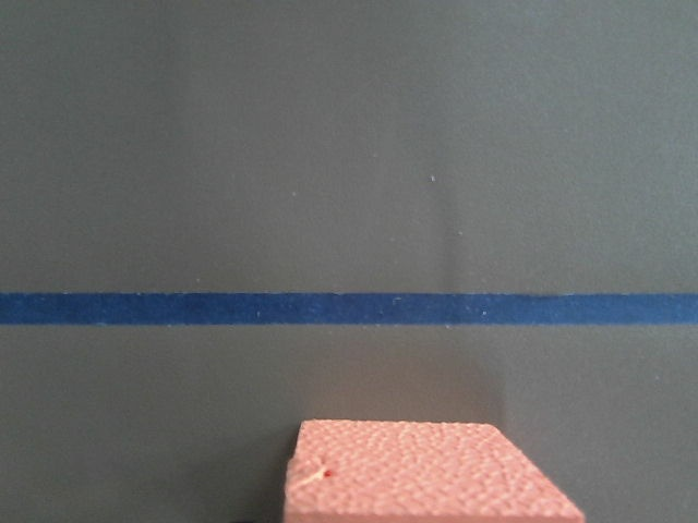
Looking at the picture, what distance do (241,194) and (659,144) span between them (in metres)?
0.134

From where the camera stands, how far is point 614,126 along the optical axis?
162mm

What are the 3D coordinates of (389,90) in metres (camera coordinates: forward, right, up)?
(0.161, 0.013, 0.055)

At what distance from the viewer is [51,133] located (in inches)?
6.26

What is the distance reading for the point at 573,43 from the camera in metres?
0.162

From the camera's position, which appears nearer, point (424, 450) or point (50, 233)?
point (424, 450)

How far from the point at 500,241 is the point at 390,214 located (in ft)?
0.117

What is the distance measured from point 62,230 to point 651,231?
0.187 m

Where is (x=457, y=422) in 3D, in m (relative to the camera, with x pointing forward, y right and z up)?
(0.160, 0.034, -0.050)

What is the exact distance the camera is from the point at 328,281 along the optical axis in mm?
160

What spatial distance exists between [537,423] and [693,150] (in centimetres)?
10.1

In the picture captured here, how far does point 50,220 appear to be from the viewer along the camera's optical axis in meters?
0.159

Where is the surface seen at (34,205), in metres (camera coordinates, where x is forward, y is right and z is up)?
(0.159, -0.099, 0.018)

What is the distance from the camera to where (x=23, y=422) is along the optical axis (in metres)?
0.158

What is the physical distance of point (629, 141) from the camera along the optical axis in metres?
0.162

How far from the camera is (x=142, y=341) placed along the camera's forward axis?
159mm

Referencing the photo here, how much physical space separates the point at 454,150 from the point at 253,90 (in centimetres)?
6.6

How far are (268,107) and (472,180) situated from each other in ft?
0.225

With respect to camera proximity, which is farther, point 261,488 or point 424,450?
point 261,488

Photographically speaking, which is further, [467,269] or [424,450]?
[467,269]

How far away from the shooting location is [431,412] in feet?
0.524
